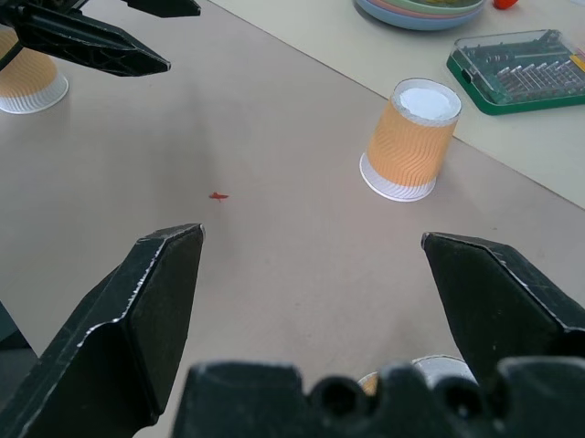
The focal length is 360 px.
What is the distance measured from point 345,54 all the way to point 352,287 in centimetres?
32.4

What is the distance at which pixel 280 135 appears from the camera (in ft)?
1.20

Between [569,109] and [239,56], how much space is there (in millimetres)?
393

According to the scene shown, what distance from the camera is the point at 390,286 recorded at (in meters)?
0.28

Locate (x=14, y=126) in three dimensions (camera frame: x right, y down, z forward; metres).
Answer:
(-0.268, -0.089, 0.346)

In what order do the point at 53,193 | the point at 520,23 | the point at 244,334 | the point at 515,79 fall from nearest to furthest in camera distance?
the point at 244,334 < the point at 53,193 < the point at 515,79 < the point at 520,23

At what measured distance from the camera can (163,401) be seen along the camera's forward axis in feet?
0.23

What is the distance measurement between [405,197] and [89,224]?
26.7cm

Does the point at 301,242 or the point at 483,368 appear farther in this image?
the point at 301,242

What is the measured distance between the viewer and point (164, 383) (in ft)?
0.23

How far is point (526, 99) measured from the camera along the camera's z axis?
393 mm

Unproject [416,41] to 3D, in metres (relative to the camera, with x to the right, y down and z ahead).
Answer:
(0.171, -0.239, 0.483)

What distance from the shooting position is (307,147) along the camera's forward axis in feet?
1.17

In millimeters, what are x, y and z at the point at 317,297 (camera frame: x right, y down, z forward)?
(21, 59, 268)

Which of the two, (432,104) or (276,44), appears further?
(276,44)

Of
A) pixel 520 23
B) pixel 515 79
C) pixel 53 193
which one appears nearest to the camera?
pixel 53 193

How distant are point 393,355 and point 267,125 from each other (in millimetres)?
247

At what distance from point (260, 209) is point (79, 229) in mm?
145

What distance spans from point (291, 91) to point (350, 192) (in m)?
0.16

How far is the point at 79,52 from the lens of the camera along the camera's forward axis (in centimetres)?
20.0

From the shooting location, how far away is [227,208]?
307mm

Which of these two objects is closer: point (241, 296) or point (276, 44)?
point (241, 296)

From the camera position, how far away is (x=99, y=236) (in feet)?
0.93
